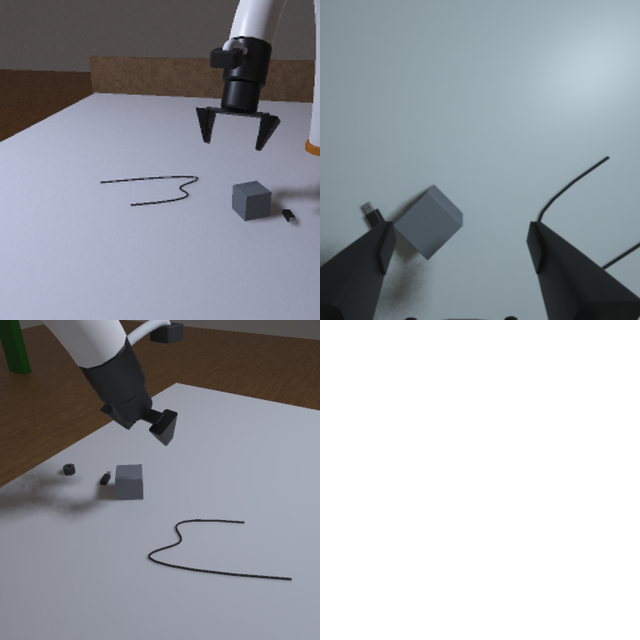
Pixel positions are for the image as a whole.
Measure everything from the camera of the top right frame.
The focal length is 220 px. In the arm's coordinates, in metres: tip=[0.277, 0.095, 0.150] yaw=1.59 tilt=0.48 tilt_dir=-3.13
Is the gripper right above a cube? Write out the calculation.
Cube: pixel (430, 222)
Going straight down, the gripper lands at: (461, 194)
Offset right in the picture ≈ -0.031 m
Offset up in the picture ≈ -0.019 m
Picture right, in the arm's axes = (cos(yaw), sin(yaw)) = (cos(1.59), sin(1.59)) = (-0.019, 1.000)
Picture up, in the arm's axes = (-sin(yaw), cos(yaw)) = (-1.000, -0.019)
Move = offset right · picture right + offset up · picture up = -0.031 · (-0.019, 1.000) + (-0.019) · (-1.000, -0.019) = (0.020, -0.031) m
Target = tip + move = (0.277, 0.095) + (0.020, -0.031) = (0.297, 0.064) m
Distance to move = √(0.020² + (-0.031)²) = 0.037 m
Lined up (within 0.02 m)? 0.037 ≥ 0.02, so no
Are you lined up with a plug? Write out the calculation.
Plug: pixel (373, 215)
Going straight down, the gripper lands at: (461, 194)
Offset right in the picture ≈ -0.102 m
Offset up in the picture ≈ -0.023 m
Picture right, in the arm's axes = (cos(yaw), sin(yaw)) = (cos(1.59), sin(1.59)) = (-0.019, 1.000)
Picture up, in the arm's axes = (-sin(yaw), cos(yaw)) = (-1.000, -0.019)
Move = offset right · picture right + offset up · picture up = -0.102 · (-0.019, 1.000) + (-0.023) · (-1.000, -0.019) = (0.025, -0.102) m
Target = tip + move = (0.277, 0.095) + (0.025, -0.102) = (0.302, -0.007) m
Distance to move = √(0.025² + (-0.102)²) = 0.105 m
Lined up (within 0.02 m)? 0.105 ≥ 0.02, so no
